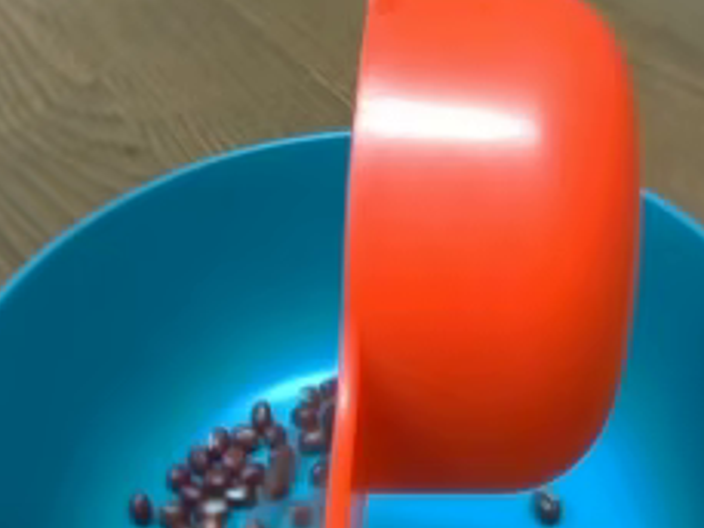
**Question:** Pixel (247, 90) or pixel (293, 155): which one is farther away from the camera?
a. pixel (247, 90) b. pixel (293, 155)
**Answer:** a

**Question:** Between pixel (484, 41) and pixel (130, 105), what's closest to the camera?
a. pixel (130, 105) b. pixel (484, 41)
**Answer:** b

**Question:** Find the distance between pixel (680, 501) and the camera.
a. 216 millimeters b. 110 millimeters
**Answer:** a

